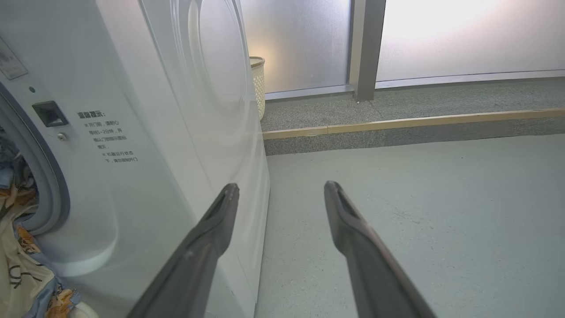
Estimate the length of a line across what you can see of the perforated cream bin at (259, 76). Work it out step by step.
Actual span ≈ 21.5 cm
Opposite edges: (256, 56), (265, 107)
Apparent span = √((265 − 256)² + (107 − 56)²) = 52 px
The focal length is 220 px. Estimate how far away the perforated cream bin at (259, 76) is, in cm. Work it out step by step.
Depth = focal length × actual span / apparent span = 220 × 21.5 / 52 = 91.0 cm
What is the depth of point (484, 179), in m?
0.72
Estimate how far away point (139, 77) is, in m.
0.16
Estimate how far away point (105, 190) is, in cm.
20.5
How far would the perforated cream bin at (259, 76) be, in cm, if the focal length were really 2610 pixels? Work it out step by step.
Depth = focal length × actual span / apparent span = 2610 × 21.5 / 52 = 1079.1 cm
